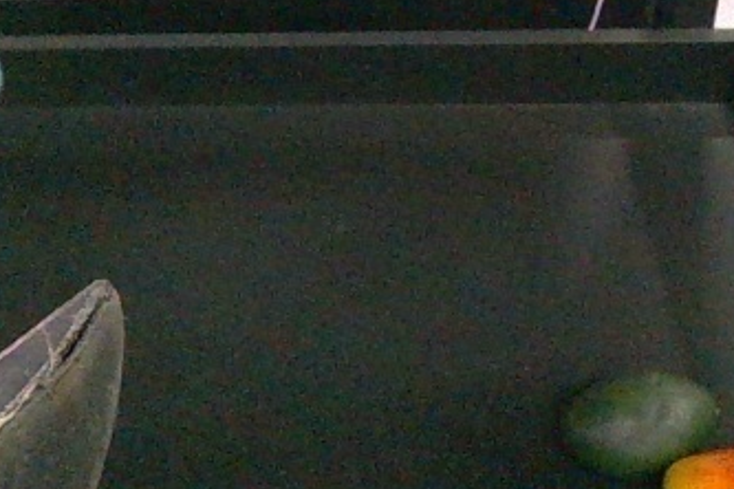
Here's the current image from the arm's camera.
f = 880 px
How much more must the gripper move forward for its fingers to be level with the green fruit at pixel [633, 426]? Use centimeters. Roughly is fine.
27 centimeters
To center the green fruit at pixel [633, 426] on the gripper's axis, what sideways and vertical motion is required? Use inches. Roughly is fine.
right 5 inches; down 13 inches
